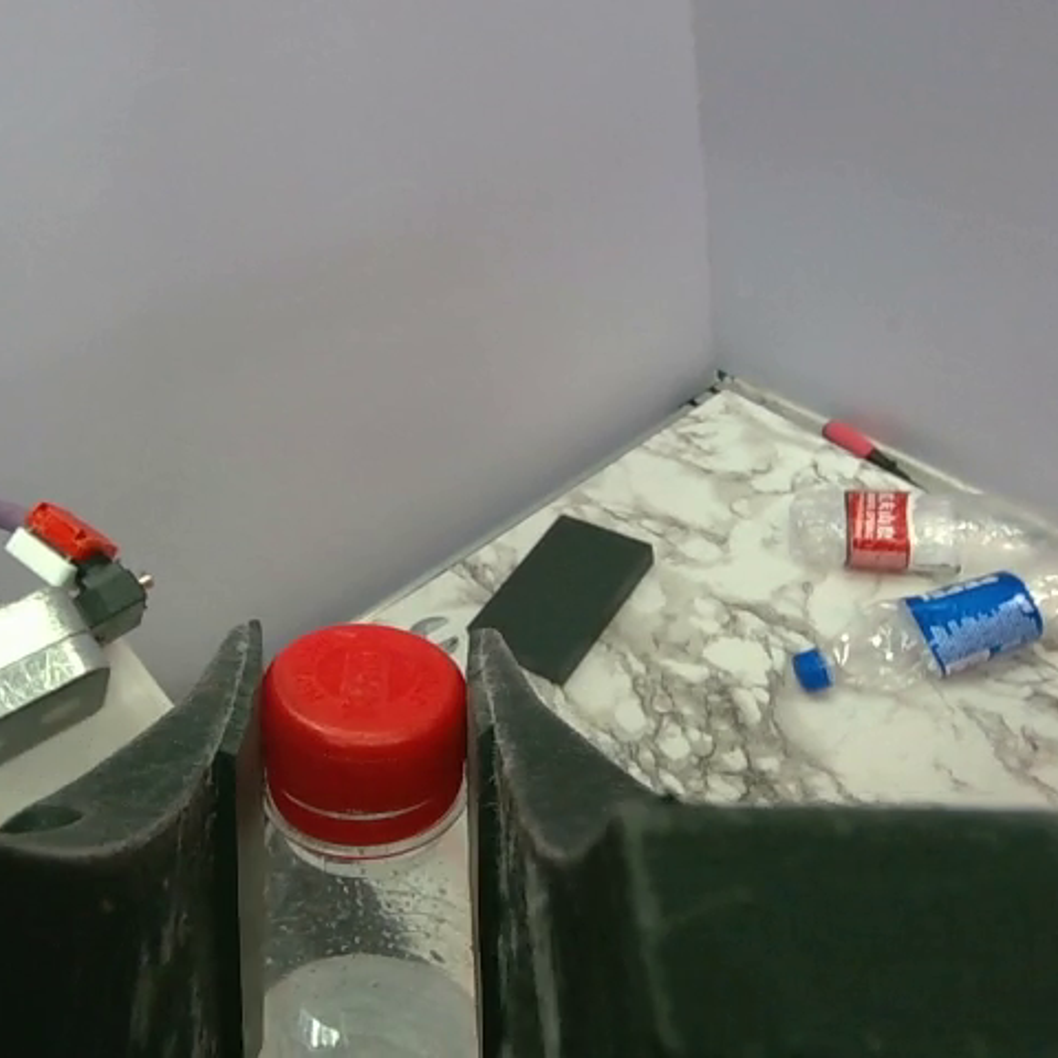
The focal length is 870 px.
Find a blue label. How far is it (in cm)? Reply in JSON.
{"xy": [981, 618], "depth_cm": 62.5}
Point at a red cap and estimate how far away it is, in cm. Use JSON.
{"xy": [364, 699], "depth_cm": 12.5}
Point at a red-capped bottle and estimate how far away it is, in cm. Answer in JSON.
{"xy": [360, 759], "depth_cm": 12.0}
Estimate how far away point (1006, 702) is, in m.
0.624
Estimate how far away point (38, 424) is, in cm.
64.6
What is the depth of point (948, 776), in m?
0.601
